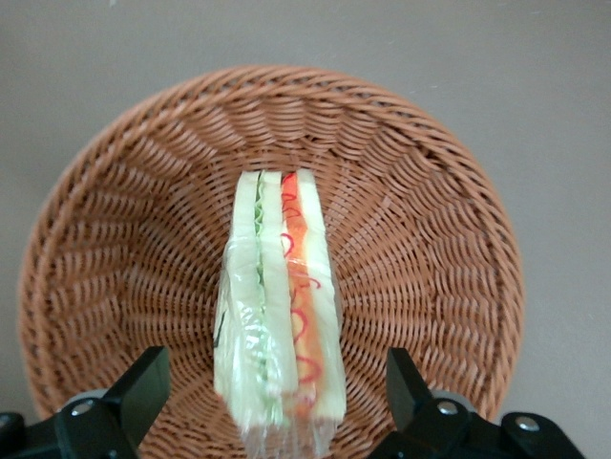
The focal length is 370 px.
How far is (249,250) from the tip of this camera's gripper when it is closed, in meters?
0.054

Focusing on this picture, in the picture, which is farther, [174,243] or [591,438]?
[591,438]

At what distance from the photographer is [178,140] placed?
0.699 ft

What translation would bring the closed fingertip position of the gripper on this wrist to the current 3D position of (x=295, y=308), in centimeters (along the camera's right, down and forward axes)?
(0.6, -1.9, 0.5)

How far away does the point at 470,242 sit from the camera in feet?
0.767

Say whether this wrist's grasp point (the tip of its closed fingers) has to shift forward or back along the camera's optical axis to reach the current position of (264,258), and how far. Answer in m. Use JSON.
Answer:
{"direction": "forward", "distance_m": 0.021}

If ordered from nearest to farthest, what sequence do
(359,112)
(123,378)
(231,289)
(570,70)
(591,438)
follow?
1. (123,378)
2. (231,289)
3. (359,112)
4. (570,70)
5. (591,438)

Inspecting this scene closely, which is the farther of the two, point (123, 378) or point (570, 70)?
point (570, 70)

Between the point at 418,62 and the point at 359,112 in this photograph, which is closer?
the point at 359,112

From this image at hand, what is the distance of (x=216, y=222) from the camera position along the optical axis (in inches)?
9.74

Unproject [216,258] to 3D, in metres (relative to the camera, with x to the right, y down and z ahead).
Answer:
(-0.062, 0.016, 0.249)

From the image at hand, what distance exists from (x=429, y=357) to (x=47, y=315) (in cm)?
24.5

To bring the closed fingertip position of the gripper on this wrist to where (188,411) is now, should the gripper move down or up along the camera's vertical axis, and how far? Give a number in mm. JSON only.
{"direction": "down", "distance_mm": 72}

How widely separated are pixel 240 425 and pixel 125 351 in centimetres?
14.4

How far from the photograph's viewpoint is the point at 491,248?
225mm

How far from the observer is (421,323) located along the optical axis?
0.874 feet

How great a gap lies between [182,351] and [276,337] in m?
0.124

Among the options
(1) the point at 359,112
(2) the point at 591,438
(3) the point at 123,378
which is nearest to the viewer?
(3) the point at 123,378

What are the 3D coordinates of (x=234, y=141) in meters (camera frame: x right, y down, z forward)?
(-0.047, -0.059, 0.234)

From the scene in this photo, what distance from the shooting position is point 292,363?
0.151 m

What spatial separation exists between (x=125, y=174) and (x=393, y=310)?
0.194m

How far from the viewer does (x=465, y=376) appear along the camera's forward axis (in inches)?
9.63

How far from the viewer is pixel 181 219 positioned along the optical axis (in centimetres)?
24.5

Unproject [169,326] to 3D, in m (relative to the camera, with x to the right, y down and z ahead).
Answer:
(-0.094, 0.062, 0.249)

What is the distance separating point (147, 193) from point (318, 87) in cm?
12.4

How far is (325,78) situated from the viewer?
7.85 inches

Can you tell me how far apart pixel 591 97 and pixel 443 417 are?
283 mm
